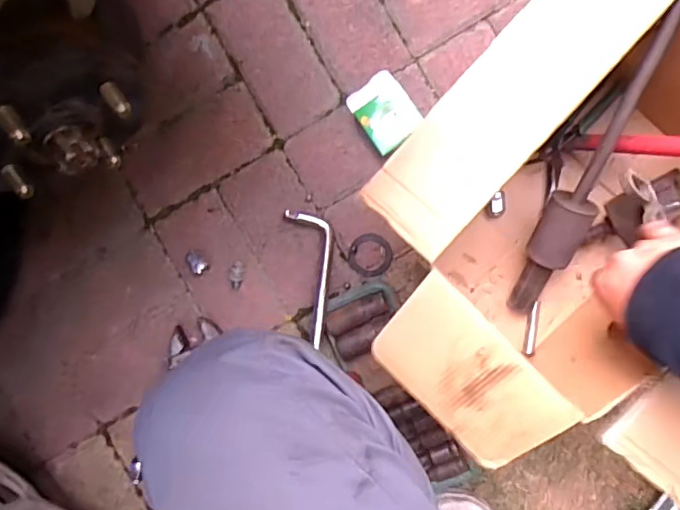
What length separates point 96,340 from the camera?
0.682 metres

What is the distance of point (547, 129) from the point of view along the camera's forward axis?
40.9cm

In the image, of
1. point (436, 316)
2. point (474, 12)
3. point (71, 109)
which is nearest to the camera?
point (71, 109)

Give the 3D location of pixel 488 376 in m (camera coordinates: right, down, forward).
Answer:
(0.128, 0.105, 0.428)

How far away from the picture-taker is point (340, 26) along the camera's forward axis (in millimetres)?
636

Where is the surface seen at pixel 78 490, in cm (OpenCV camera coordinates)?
(-34.3, 31.1, 68.9)

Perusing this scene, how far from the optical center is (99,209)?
2.252 feet

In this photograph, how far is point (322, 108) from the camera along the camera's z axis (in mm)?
641

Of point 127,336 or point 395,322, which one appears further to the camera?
point 127,336

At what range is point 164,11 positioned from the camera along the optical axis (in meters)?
0.662

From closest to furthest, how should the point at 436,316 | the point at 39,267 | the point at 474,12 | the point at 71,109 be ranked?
1. the point at 71,109
2. the point at 436,316
3. the point at 474,12
4. the point at 39,267

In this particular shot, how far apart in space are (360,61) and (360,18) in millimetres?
55

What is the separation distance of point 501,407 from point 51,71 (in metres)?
0.423

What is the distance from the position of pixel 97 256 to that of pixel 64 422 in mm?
227

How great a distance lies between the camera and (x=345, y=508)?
307 mm

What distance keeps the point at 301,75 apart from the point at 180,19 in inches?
6.88

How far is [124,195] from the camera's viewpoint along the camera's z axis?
0.681 metres

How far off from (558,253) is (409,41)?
31.7 cm

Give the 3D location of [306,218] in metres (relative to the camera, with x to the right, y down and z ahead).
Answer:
(-0.041, -0.046, 0.629)

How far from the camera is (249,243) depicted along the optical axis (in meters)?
0.658

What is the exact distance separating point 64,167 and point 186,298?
1.018ft

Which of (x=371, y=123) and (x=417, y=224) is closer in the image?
(x=417, y=224)

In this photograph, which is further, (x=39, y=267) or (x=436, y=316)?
(x=39, y=267)
